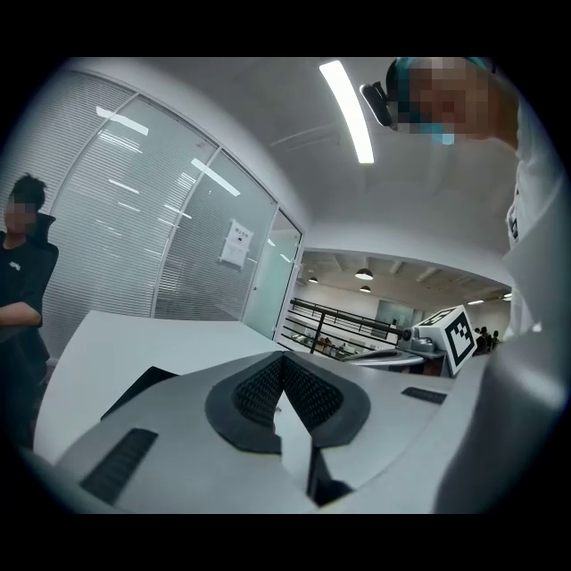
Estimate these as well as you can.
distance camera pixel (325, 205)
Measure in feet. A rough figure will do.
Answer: 9ft
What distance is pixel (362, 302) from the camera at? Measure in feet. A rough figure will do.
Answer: 16ft
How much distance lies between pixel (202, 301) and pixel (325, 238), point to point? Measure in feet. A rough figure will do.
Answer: 7ft
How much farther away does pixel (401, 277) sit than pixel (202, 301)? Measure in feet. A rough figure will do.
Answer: 10ft
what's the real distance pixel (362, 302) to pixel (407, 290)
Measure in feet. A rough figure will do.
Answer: 6ft
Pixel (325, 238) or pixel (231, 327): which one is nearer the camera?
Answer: pixel (231, 327)
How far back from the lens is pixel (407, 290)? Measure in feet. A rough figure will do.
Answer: 14ft
